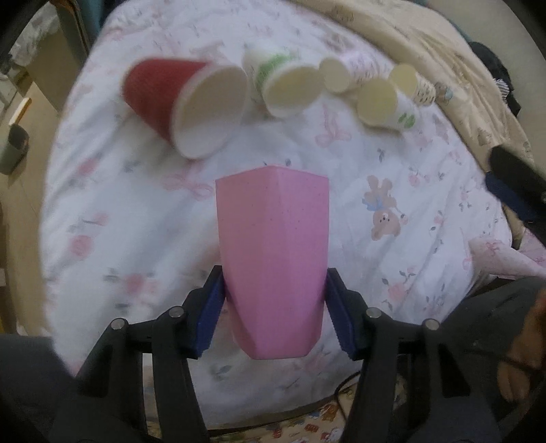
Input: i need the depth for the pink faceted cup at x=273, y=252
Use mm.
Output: The depth is 93 millimeters.
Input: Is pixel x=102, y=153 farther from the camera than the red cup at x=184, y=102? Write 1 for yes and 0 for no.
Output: 1
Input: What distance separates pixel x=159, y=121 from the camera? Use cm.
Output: About 13.1 centimeters from the camera.
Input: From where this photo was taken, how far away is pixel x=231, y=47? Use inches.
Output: The depth is 9.0 inches.
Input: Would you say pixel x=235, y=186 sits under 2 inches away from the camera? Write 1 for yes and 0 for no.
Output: 0
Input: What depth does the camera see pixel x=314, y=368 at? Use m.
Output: The camera is 0.144 meters from pixel x=314, y=368.
